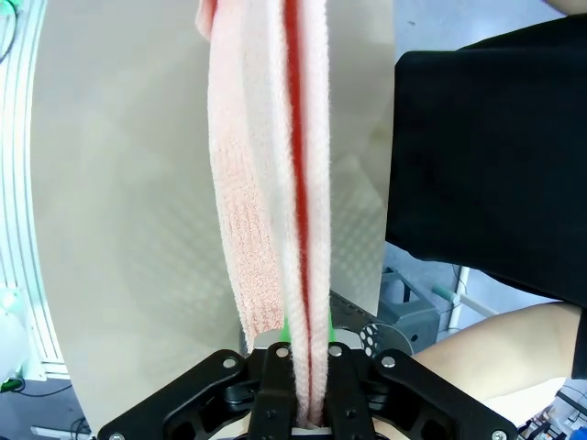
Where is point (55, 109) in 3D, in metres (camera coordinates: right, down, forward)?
(-0.358, -0.173, 0.384)

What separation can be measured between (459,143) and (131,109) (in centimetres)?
47.4

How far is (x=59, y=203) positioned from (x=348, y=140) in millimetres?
472

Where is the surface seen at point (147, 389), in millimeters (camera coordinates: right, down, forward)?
(-271, 301, 516)

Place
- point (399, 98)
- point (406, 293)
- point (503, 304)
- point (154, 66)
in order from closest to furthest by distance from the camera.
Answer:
point (154, 66) < point (399, 98) < point (406, 293) < point (503, 304)

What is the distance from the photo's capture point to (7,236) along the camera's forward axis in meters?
0.504

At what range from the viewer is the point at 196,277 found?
50.4cm

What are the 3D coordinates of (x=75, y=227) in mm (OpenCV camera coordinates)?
(-335, 4, 430)

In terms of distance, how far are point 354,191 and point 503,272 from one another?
10.86 inches

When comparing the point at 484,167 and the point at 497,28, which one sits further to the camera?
the point at 497,28

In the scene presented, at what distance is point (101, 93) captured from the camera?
1.320ft

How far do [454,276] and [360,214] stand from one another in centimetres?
163.3

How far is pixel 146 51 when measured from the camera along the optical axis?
0.409m

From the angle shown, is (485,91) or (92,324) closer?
(485,91)

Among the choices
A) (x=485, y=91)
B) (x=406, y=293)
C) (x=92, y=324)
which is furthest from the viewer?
(x=406, y=293)

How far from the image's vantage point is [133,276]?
0.473 metres

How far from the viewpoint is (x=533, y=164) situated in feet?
1.045

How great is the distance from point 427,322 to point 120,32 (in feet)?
4.688

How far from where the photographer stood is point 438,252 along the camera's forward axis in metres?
0.540

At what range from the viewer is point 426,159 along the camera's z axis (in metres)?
0.496

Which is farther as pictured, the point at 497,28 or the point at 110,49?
the point at 497,28

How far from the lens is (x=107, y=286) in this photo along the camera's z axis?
46.3cm

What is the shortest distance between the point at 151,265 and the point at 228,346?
0.642 feet
